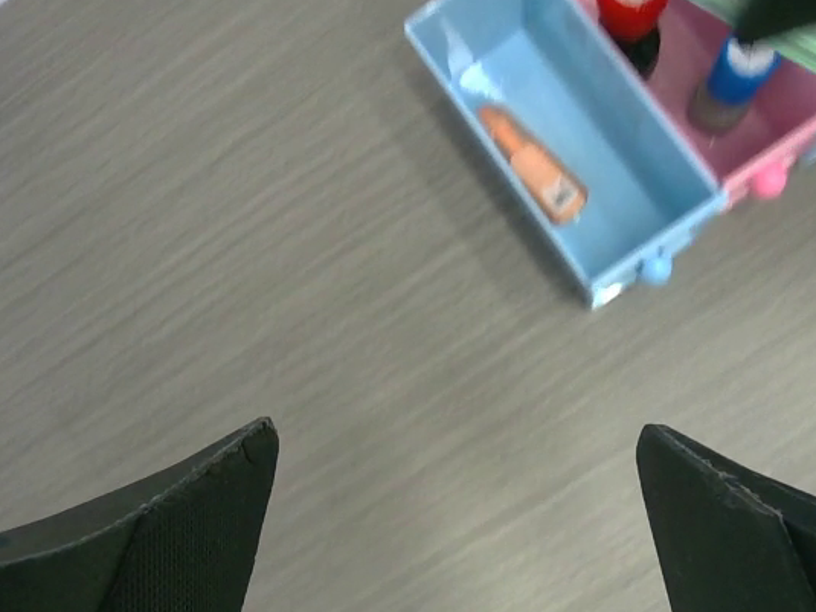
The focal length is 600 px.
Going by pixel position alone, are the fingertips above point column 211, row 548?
Yes.
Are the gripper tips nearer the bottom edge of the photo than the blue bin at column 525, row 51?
Yes.
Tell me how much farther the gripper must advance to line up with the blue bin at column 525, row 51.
Still 29.2 centimeters.
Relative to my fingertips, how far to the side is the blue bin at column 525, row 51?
3.5 centimeters right, roughly.
